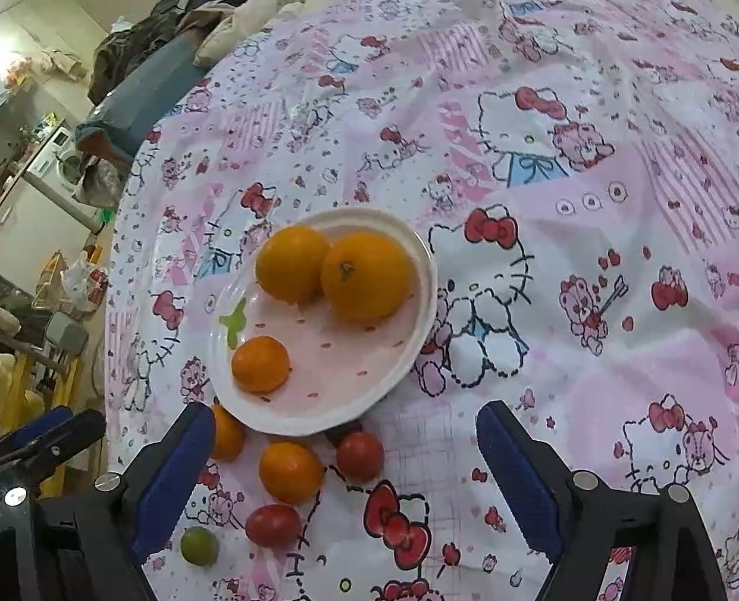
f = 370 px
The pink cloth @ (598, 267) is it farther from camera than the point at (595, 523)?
yes

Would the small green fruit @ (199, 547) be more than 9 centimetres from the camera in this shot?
yes

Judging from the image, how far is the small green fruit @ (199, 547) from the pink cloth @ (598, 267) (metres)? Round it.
approximately 0.34 metres

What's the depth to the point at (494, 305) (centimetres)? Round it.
approximately 23 centimetres

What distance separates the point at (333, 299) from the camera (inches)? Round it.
approximately 10 inches

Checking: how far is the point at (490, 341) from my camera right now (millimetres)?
approximately 221 millimetres

